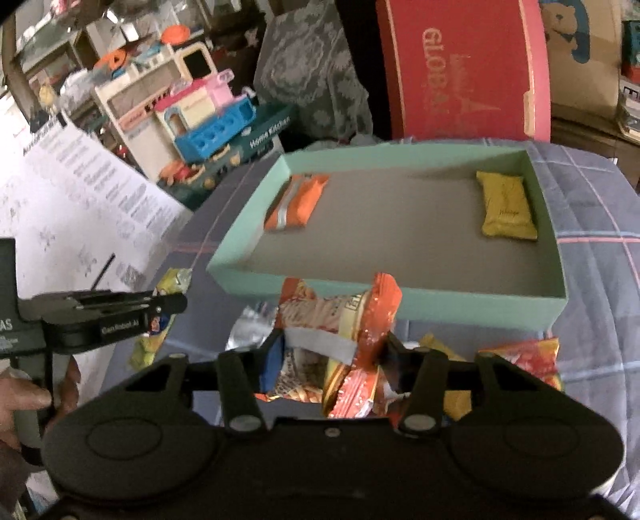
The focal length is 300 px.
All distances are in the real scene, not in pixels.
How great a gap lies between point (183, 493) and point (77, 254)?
25.57 inches

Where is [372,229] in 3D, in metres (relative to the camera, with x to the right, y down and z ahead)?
(0.052, -0.044, 0.377)

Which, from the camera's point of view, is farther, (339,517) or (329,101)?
(329,101)

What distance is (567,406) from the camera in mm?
48

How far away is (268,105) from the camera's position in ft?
3.373

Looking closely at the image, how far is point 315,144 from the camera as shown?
899 mm

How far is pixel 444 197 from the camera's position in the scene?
0.379 meters

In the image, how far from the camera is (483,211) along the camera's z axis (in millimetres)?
343

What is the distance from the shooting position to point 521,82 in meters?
0.396

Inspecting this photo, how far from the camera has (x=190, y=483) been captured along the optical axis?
36 millimetres

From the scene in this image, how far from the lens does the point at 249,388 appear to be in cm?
7.0

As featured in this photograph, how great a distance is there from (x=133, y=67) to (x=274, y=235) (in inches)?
30.57

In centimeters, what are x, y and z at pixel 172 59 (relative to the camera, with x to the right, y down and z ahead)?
(-51.6, -66.1, 68.9)

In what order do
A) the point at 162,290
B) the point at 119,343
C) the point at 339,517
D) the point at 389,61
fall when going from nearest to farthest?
the point at 339,517, the point at 162,290, the point at 119,343, the point at 389,61

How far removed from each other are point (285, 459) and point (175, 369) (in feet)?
0.153

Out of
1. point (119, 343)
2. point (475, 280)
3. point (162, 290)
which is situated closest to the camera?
point (162, 290)

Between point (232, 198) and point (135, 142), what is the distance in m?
0.536

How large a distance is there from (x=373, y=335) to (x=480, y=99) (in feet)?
1.818

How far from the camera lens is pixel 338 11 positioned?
606 mm

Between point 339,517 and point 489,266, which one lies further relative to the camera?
point 489,266

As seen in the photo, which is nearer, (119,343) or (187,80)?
(119,343)

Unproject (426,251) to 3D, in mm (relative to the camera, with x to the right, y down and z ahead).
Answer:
(109, -14, 331)

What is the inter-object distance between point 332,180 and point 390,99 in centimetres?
27.6
